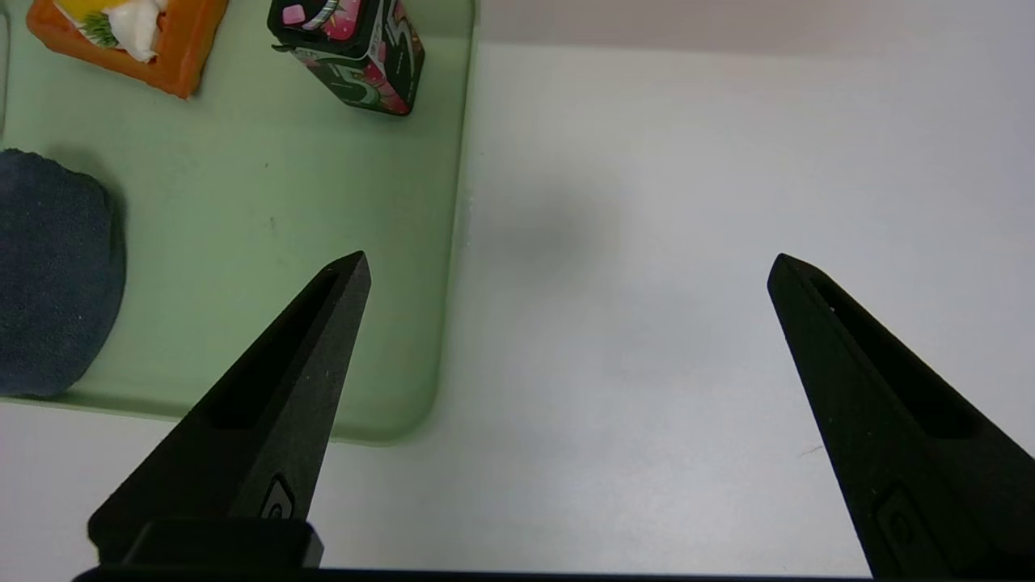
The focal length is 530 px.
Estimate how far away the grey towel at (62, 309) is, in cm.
28.6
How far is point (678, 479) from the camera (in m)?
0.277
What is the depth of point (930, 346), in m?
0.276
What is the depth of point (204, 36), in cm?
29.0
